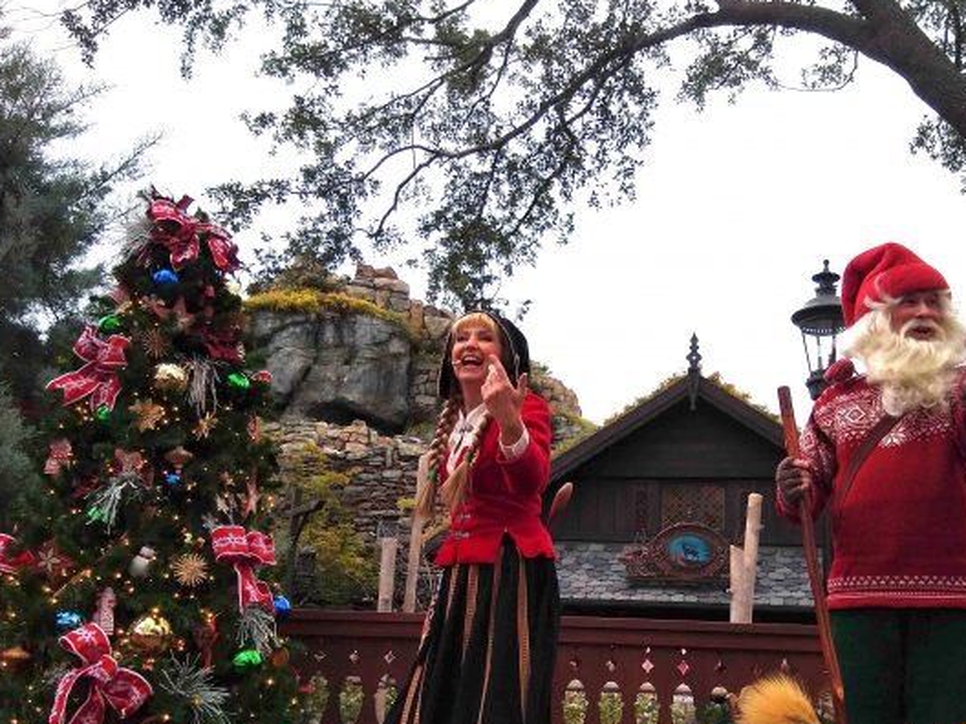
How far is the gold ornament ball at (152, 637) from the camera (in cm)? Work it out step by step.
Opposite edges: (150, 613), (150, 657)
Actual span ≈ 14.8 cm
Span in pixels = 657 − 613 = 44 px
Focal length ≈ 940 px
Depth = focal length × actual span / span in pixels = 940 × 14.8 / 44 = 316.2 cm
